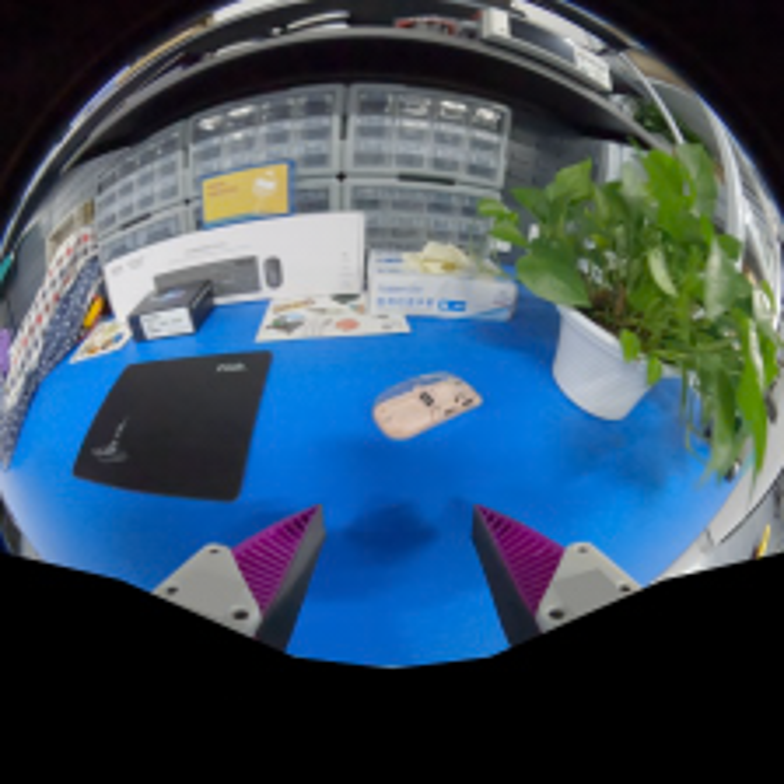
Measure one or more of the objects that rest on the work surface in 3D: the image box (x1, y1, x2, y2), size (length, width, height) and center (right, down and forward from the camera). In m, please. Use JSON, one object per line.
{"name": "beige computer mouse", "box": [374, 374, 483, 441], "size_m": [0.101, 0.066, 0.017], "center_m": [0.031, 0.011, 0.299]}

